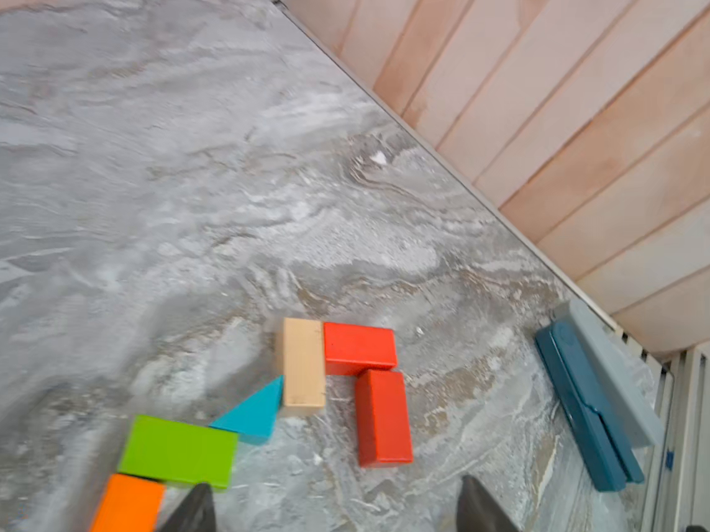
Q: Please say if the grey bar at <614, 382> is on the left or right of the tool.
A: Right!
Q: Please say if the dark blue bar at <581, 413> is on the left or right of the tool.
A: Right!
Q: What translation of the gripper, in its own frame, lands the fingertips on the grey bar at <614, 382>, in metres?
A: In the end effector's own frame, reaching the grey bar at <614, 382> takes a move of 0.266 metres to the right, 0.190 metres down and 0.242 metres forward.
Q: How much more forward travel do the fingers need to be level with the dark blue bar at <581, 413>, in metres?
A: The dark blue bar at <581, 413>: 0.213 metres.
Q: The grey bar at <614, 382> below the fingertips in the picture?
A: No.
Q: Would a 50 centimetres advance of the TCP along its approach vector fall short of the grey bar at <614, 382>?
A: No.
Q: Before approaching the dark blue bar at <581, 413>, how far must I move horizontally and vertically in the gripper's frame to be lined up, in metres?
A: Move 0.221 metres to the right and 0.196 metres down.
